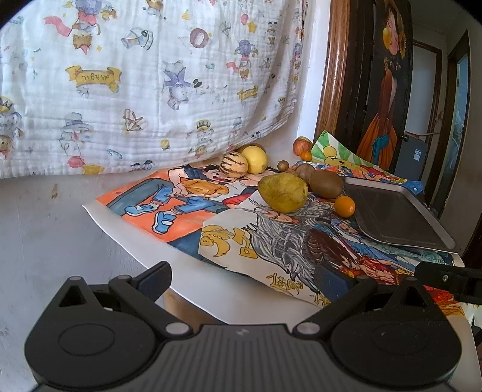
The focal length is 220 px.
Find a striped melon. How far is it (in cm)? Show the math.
Position in the image: (233, 165)
Endpoints: (222, 157), (246, 172)
Apparent size = sqrt((246 - 222)**2 + (172 - 157)**2) = 28 px
Real size ~ 5.2 cm
Distance = focal length * real size / apparent size = 220 * 5.2 / 28 = 40.9 cm
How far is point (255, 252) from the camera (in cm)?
20.1
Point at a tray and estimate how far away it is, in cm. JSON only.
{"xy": [390, 215], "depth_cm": 35.1}
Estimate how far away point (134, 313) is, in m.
0.066
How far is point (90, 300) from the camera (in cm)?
6.4
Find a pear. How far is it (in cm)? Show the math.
Position in the image: (283, 191)
Endpoints: (262, 198), (307, 187)
Apparent size = sqrt((307 - 262)**2 + (198 - 187)**2) = 46 px
Real size ~ 6.3 cm
Distance = focal length * real size / apparent size = 220 * 6.3 / 46 = 30.1 cm
